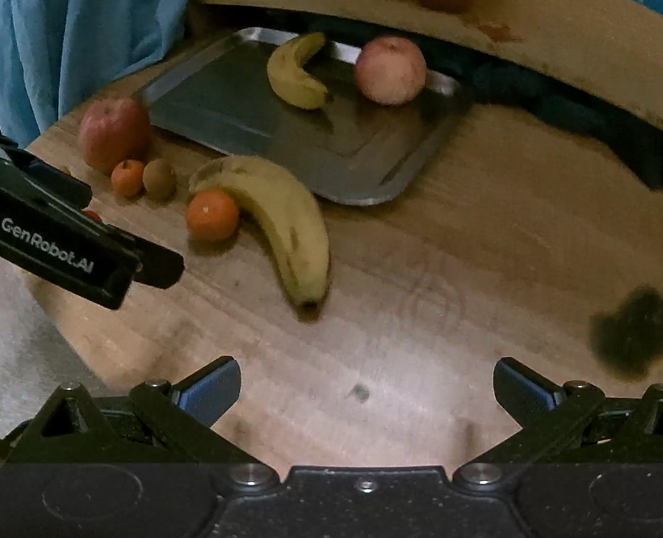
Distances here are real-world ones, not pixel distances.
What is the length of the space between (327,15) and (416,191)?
0.809 feet

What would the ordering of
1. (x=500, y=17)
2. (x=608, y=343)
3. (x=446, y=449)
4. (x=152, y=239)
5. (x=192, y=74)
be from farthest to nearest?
(x=192, y=74) > (x=500, y=17) > (x=152, y=239) > (x=608, y=343) > (x=446, y=449)

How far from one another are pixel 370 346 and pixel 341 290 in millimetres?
36

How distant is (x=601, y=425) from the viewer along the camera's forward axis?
69 mm

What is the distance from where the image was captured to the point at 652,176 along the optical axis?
9.84 inches

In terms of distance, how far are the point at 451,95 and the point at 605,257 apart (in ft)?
0.65

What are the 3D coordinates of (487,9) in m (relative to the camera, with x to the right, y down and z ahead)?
(0.151, -0.265, 0.309)

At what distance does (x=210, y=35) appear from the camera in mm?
442

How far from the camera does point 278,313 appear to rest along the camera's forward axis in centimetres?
20.7

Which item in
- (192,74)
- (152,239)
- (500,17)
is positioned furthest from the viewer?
(192,74)

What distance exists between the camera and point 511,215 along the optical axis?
240mm

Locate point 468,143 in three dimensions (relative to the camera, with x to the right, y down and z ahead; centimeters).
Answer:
(10.7, -10.0, 28.5)

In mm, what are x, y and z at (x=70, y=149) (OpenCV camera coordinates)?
(-262, -116, 313)

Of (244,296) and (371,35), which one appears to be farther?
(371,35)

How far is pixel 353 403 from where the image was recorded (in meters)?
0.18

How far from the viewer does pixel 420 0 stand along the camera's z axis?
0.31 m

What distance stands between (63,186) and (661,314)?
1.257 feet

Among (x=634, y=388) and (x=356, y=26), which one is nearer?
(x=634, y=388)

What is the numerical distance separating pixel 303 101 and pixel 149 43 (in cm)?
27.2

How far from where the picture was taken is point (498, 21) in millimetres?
298

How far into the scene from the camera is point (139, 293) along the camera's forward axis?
0.713ft

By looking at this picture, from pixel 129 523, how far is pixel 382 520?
3.6 cm
